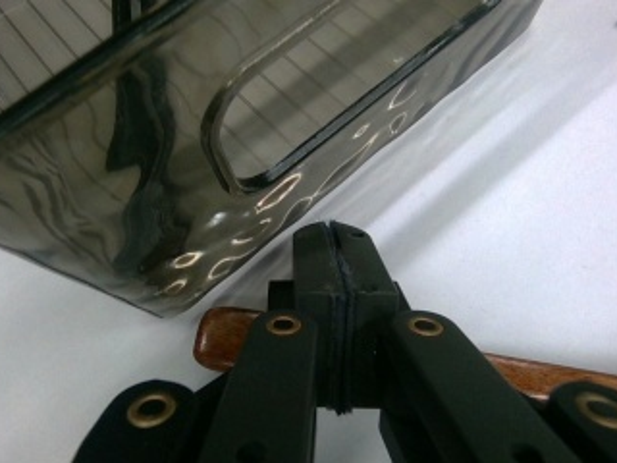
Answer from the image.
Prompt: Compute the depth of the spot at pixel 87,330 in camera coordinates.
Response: About 11.3 cm

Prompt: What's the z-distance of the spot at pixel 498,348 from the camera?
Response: About 10.6 cm

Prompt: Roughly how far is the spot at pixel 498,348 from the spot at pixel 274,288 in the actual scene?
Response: About 6.0 cm

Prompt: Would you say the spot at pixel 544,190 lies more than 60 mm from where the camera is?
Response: Yes

